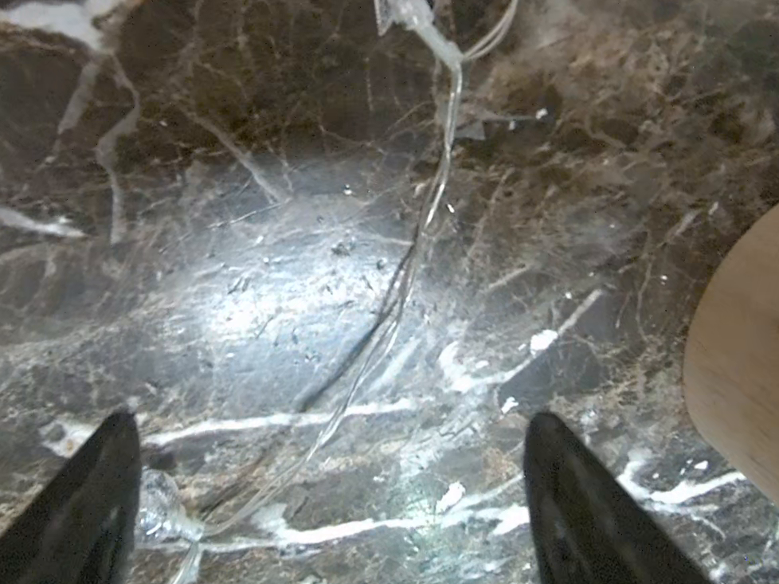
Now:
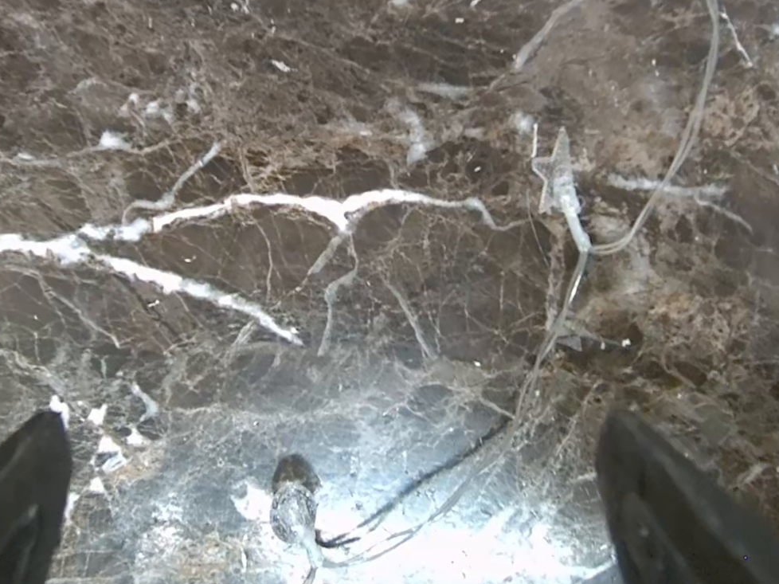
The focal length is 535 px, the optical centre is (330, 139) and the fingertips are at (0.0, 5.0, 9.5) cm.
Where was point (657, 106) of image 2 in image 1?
out of view
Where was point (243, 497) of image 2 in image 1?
[61, 439]
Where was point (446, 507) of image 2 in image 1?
[334, 364]
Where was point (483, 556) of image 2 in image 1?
[385, 398]
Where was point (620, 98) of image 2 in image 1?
out of view
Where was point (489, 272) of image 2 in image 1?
[347, 63]
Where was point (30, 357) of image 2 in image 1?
out of view
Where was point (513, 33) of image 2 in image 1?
out of view
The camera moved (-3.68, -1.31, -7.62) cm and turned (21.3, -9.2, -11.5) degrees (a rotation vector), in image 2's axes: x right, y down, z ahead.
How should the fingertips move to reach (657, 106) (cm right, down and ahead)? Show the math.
Match in image 1: out of view, so can't triangulate
Estimated depth ≈ 21.3 cm
Right of the camera = (x − centre x) × depth / focal length = (657 − 330) × 21.3 / 535 = 13.0 cm
Down from the camera = (y − centre y) × depth / focal length = (106 − 139) × 21.3 / 535 = -1.3 cm
From the fingertips = (right, down, depth) − fingertips = (13.0, -1.3, 21.3) − (0.0, 5.0, 9.5) = (13.0, -6.3, 11.8) cm
Is that point where the fingertips would close? no
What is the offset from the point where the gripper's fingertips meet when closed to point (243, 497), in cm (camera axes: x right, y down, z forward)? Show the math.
Match in image 1: (61, 439)
Lens distortion: small
Without the rotation = (61, 439) rotated by (-21.3, 9.2, 11.5) degrees = (10, 661)
Shift in x = 10 − 243 = -233 px
Pixels from centre = 10 − 330 = -320 px
Depth = (focal length × move right − pixels from centre × move ahead) / shift = (535 × (-3.68) − (-320) × (-7.62)) / (-233) = (-1968.8 − 2438.4) / (-233) = -4407.2 / (-233) = 18.9 cm
Right of the camera ≈ -3.1 cm
Down from the camera ≈ 11.8 cm
From the fingertips = (right, down, depth) − fingertips = (-3.1, 11.8, 18.9) − (0.0, 5.0, 9.5) = (-3.1, 6.8, 9.4) cm
Is that point where the fingertips would close? no
